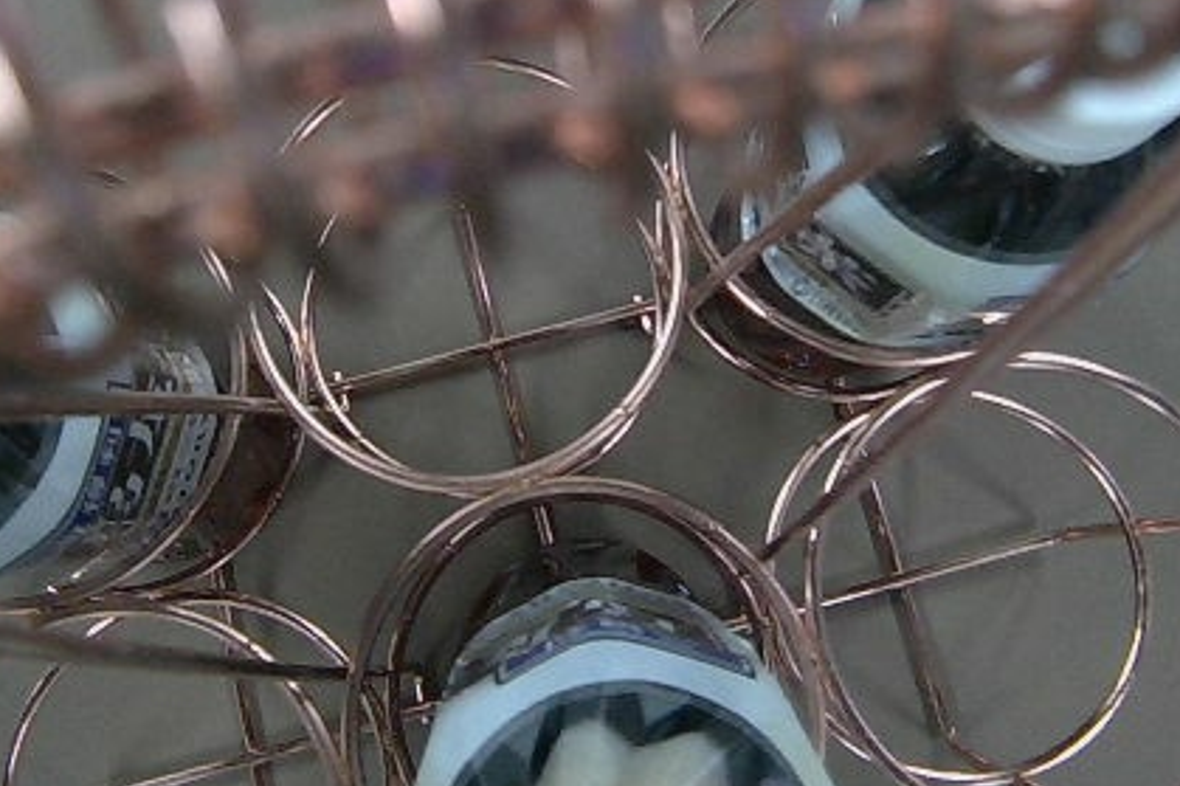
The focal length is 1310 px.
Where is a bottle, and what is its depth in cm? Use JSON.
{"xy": [620, 776], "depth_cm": 18.2}
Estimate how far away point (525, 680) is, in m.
0.196
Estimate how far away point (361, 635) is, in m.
0.343
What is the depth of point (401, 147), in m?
0.136
